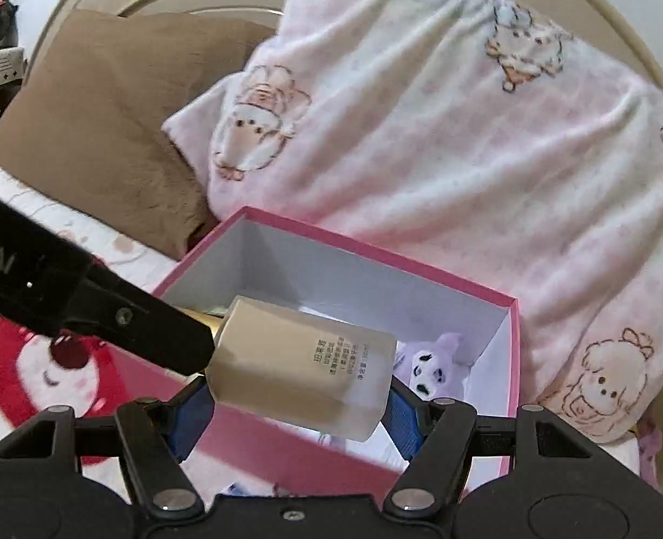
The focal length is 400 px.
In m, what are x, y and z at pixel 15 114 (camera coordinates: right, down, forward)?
(-0.588, -0.308, 0.551)

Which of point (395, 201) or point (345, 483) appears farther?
point (395, 201)

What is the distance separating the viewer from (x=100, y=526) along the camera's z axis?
0.138 feet

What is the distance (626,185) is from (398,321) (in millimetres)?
277

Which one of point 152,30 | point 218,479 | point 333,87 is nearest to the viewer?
point 218,479

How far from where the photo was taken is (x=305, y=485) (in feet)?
0.862

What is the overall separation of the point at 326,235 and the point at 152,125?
11.08 inches

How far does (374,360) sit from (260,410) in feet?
0.133

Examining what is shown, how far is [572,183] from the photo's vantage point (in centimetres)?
33.2

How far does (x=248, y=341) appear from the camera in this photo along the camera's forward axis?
0.126 meters

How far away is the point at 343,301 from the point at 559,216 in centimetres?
23.9

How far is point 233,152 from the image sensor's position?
422 mm

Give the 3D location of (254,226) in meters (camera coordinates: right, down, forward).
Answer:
(-0.077, -0.044, 0.404)

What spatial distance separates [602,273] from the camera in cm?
32.8

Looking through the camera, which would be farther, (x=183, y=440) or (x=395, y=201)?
(x=395, y=201)

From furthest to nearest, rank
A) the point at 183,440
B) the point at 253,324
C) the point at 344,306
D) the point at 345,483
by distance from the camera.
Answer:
the point at 344,306
the point at 345,483
the point at 253,324
the point at 183,440

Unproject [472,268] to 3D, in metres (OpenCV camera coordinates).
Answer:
(0.144, -0.002, 0.394)

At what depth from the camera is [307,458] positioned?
232 mm

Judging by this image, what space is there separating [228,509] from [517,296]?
37.8 cm

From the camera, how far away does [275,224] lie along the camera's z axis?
0.395 m

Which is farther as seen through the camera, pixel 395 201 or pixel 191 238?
pixel 191 238

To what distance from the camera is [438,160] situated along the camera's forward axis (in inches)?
14.82

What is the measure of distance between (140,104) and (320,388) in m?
0.502
